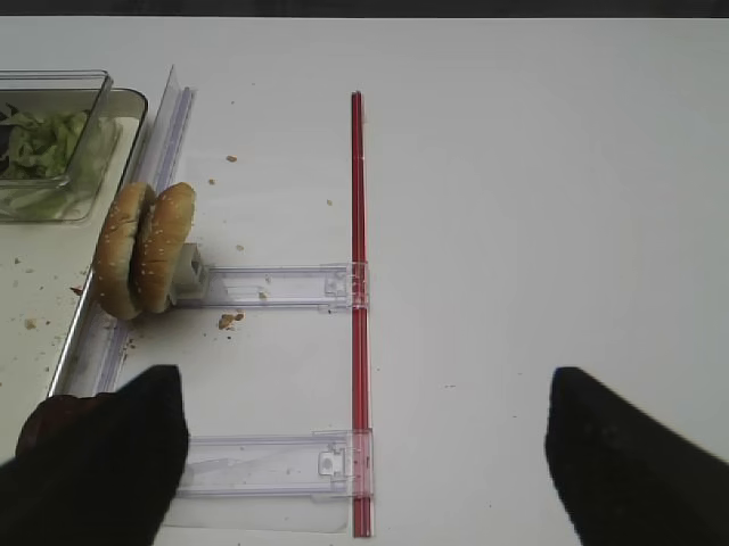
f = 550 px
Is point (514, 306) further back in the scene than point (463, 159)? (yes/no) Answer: no
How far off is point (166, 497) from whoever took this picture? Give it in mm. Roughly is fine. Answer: 110
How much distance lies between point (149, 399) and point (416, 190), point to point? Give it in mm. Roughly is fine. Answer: 389
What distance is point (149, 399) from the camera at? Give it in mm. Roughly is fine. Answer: 101
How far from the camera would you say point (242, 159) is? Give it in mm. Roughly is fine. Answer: 490
